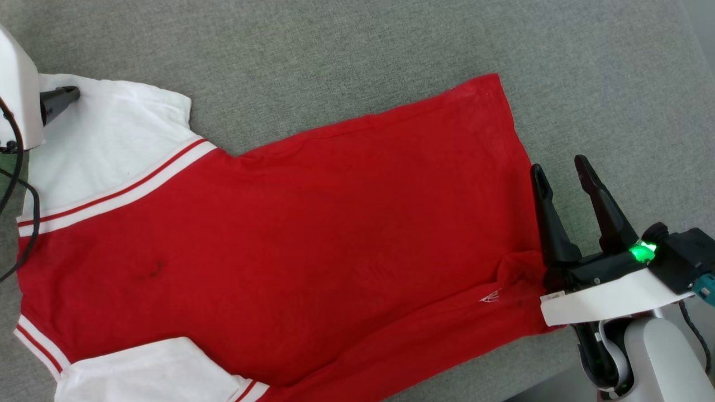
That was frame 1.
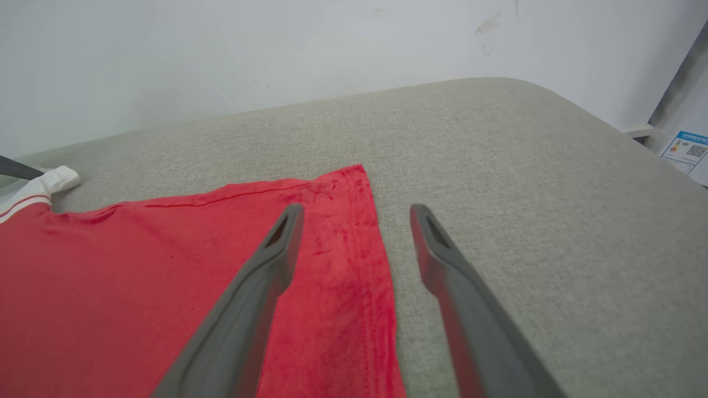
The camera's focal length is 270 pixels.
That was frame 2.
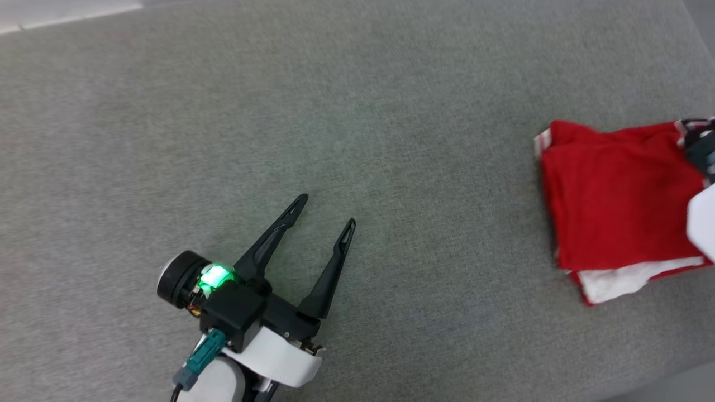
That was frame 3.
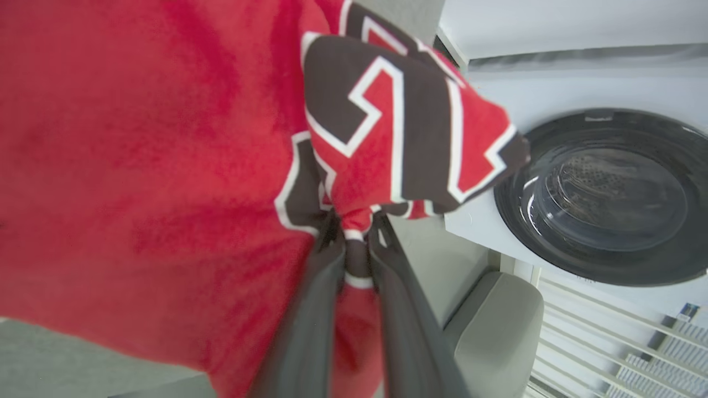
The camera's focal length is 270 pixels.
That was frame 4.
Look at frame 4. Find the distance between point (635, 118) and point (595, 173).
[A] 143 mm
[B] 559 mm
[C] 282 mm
A
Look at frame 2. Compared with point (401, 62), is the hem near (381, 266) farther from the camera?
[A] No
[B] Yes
A
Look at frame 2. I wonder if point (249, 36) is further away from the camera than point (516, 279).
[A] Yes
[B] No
A
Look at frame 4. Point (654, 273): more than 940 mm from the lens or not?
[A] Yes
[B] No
B
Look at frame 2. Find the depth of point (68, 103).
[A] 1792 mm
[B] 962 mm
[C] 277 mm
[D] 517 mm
D
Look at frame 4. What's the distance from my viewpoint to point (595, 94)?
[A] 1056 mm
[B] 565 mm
B
